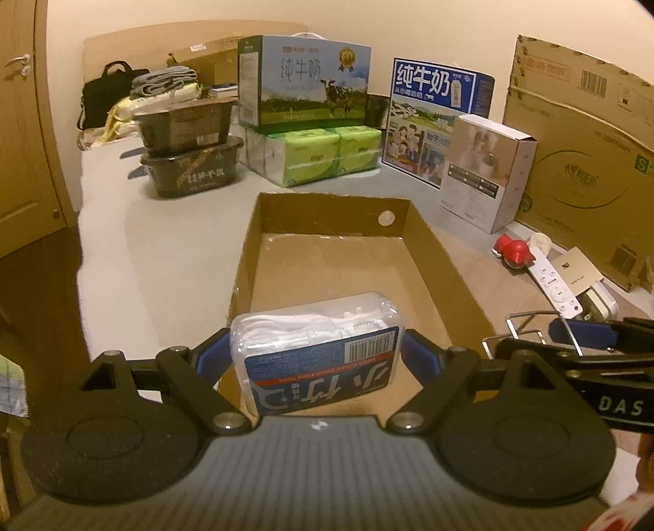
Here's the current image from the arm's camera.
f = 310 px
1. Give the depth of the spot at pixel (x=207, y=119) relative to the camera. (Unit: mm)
I'd estimate 479 mm.
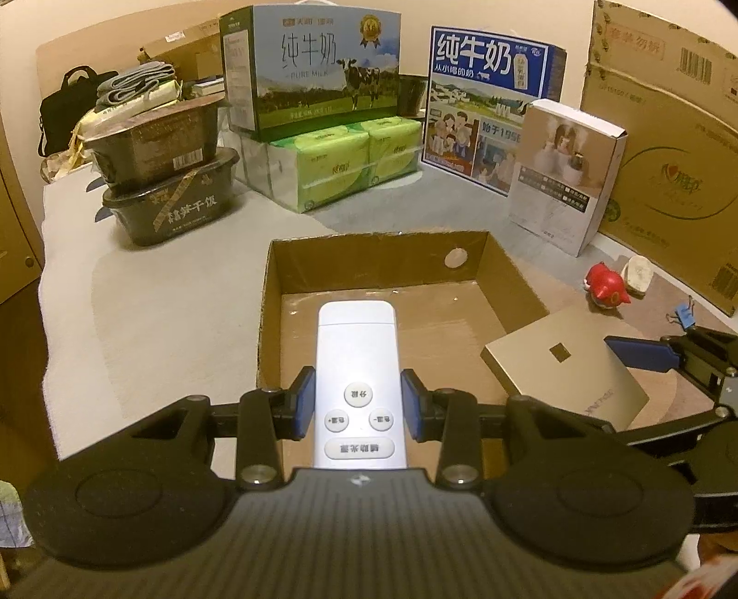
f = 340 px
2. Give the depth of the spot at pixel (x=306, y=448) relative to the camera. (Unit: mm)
I'd estimate 216 mm.
